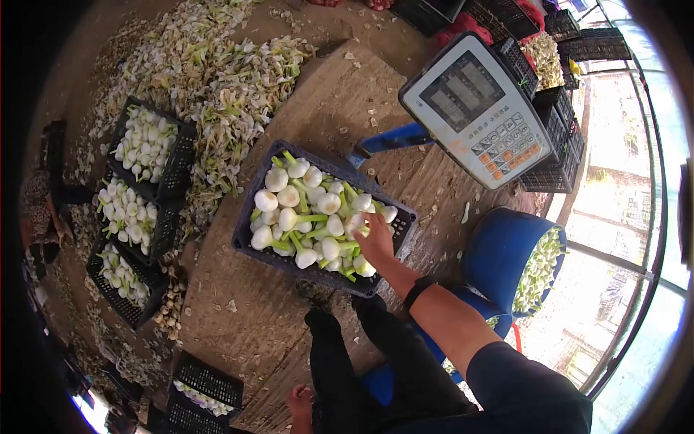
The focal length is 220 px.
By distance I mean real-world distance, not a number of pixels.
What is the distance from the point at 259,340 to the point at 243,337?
0.09 metres

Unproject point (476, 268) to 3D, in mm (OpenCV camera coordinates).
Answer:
(679, 315, 1121)

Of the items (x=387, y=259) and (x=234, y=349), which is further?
(x=234, y=349)

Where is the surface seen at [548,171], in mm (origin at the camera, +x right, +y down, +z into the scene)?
(1274, -282, 1061)

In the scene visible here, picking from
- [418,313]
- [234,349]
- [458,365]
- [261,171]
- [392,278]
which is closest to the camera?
[458,365]

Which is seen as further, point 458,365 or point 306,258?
point 306,258

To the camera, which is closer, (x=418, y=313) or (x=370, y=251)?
(x=418, y=313)

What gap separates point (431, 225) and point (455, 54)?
0.94 meters

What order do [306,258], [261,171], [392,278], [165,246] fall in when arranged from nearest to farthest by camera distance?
[392,278], [261,171], [306,258], [165,246]

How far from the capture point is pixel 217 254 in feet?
2.58

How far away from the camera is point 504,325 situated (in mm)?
1118

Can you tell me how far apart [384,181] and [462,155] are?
0.62 meters

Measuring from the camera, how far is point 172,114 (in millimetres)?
691

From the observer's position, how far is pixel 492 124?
26.4 cm

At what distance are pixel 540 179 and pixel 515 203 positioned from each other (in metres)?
0.27

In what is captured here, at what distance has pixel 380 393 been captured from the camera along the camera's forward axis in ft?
3.88

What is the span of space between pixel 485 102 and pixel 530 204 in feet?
6.01

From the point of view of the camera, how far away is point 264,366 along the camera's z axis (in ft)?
3.15

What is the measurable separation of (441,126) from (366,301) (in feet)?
2.77

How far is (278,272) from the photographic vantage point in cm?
89.4

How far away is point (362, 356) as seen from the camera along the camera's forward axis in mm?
1134

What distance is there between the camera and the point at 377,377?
3.966 feet

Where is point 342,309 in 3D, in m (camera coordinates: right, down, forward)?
(-0.075, 0.466, 1.013)
